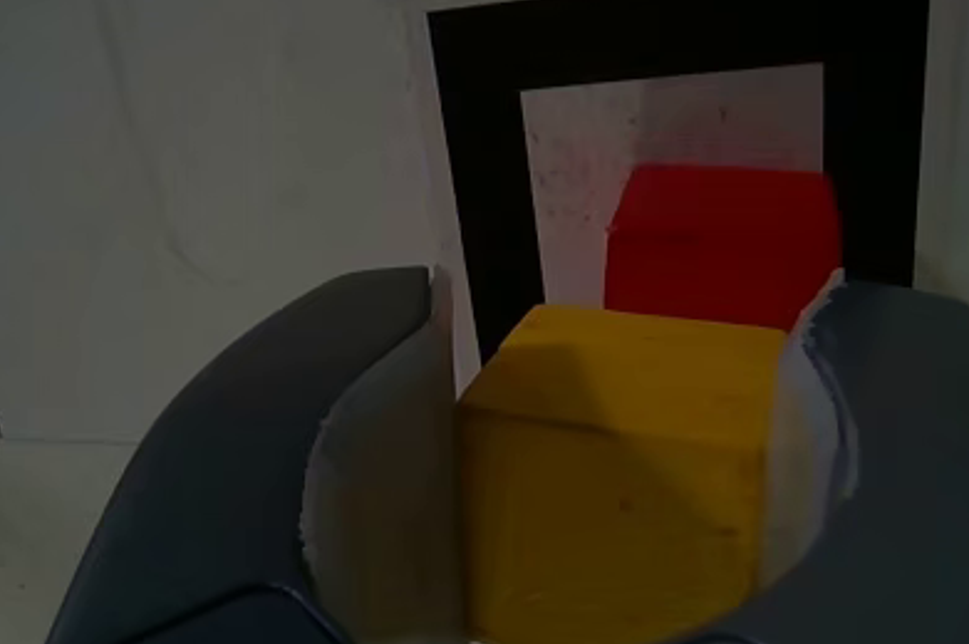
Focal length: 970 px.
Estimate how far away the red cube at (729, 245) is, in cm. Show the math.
Actual size: about 4.1 cm
Edge pixels: (607, 239), (839, 252)
Size in pixels = sqrt((839 - 607)^2 + (252 - 239)^2) = 232 px
Depth = focal length * actual size / size in pixels = 970 * 4.1 / 232 = 17.1 cm
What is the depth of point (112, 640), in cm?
7.3
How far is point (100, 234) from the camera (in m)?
0.255
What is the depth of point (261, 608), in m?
0.074
